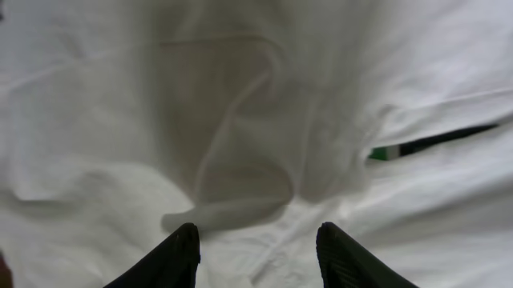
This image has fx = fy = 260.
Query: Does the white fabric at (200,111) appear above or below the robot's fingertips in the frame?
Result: The white fabric at (200,111) appears above the robot's fingertips in the frame.
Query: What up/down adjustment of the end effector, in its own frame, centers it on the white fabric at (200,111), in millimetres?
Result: Shift 30 mm up.
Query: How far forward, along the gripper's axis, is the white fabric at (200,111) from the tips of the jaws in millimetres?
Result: It's 52 mm.
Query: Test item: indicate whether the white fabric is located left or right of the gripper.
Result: My answer: left.
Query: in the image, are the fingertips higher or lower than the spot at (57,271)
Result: The fingertips are higher in the image.
